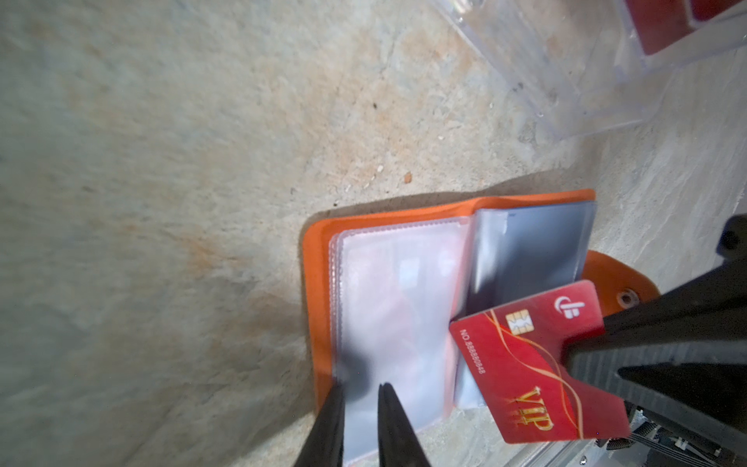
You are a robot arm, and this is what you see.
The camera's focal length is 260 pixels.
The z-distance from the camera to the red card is 11.2 centimetres.
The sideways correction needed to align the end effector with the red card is 7.8 centimetres right.
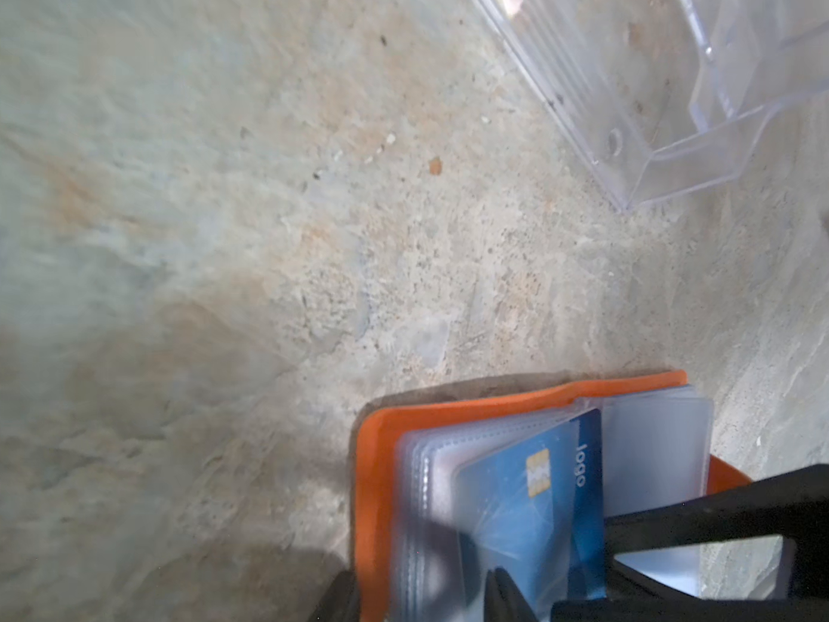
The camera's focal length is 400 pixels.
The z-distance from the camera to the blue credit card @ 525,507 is 11.5 centimetres.
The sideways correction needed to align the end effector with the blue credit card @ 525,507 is 3.1 centimetres right.
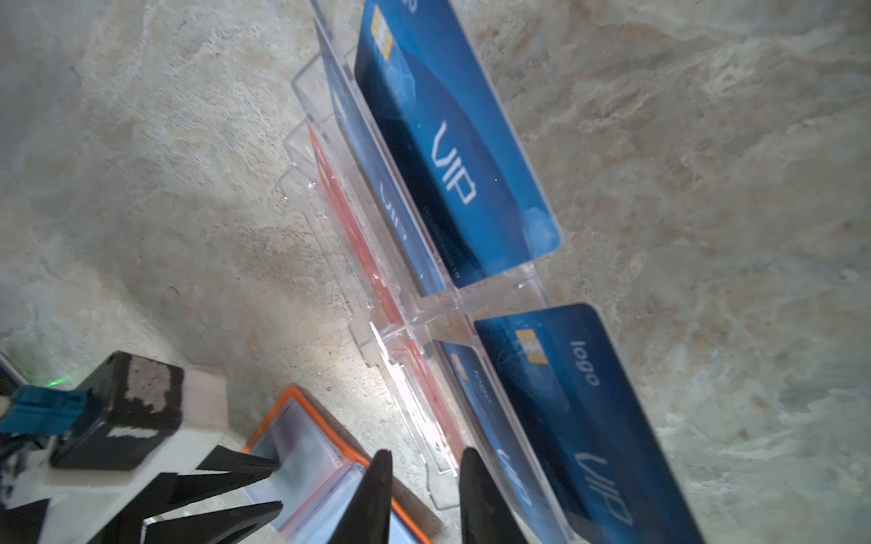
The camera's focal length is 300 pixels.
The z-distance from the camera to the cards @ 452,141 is 8.3 centimetres.
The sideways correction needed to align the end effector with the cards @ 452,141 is 1.0 centimetres right.
